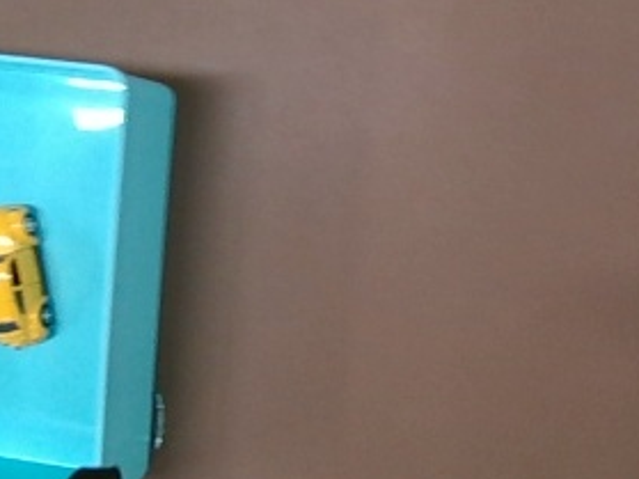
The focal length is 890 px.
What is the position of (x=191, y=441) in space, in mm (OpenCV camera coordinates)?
(-94, 152, 700)

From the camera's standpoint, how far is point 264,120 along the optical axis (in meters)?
0.652

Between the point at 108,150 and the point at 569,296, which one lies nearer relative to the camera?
the point at 569,296

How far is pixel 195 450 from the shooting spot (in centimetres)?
70.0

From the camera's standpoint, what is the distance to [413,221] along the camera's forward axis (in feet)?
2.090

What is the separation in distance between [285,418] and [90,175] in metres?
0.232

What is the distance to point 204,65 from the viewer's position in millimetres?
657

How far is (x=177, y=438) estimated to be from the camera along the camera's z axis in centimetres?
70.2

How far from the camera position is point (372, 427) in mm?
665

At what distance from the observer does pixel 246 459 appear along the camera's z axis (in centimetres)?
69.2

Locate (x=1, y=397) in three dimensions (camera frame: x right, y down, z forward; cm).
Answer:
(-24.3, 12.1, 73.1)

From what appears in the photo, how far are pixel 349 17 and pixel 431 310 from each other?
21.8 cm

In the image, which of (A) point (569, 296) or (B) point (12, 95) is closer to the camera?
(A) point (569, 296)

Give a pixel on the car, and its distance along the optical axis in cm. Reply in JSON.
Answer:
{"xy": [8, 278], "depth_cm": 68.7}

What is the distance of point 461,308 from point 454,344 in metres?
0.028

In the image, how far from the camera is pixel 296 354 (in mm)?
671

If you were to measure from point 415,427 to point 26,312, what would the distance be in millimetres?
299

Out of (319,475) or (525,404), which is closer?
(525,404)

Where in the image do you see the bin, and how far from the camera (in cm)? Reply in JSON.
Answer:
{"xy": [150, 250], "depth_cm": 65.1}
